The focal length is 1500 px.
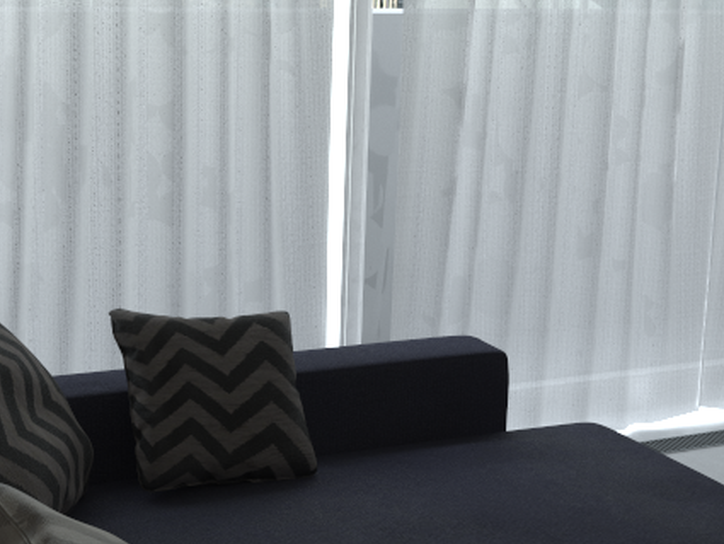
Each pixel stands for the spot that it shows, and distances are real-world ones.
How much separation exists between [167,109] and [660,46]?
1524 mm

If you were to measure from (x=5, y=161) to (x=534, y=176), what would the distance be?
1.52 metres

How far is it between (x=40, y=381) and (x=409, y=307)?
152cm

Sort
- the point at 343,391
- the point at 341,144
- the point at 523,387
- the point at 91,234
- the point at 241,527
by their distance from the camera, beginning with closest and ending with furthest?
the point at 241,527, the point at 343,391, the point at 91,234, the point at 341,144, the point at 523,387

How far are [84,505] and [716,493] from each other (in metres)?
1.37

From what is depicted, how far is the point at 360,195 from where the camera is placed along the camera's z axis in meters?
4.21

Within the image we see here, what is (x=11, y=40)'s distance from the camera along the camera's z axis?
3.61 m

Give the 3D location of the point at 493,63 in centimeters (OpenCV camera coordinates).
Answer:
(36, -57, 416)

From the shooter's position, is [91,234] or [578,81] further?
[578,81]

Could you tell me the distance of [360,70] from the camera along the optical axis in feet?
13.5

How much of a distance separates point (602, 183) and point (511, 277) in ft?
1.27

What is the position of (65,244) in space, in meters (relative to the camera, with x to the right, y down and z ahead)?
(-0.74, -0.07, 3.74)

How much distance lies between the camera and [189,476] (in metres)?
3.10

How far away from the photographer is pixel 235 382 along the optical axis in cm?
319

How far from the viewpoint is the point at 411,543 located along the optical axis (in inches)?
114

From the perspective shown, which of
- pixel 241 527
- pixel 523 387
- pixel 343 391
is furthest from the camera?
pixel 523 387

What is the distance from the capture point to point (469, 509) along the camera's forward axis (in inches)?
121

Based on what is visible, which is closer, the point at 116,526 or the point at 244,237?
the point at 116,526

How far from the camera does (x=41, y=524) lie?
2011 millimetres

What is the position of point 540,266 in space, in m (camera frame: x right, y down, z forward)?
(0.52, -0.01, 4.38)

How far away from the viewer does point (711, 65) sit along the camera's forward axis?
4.52 m

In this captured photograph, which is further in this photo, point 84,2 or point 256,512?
point 84,2

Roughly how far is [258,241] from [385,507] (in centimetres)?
114
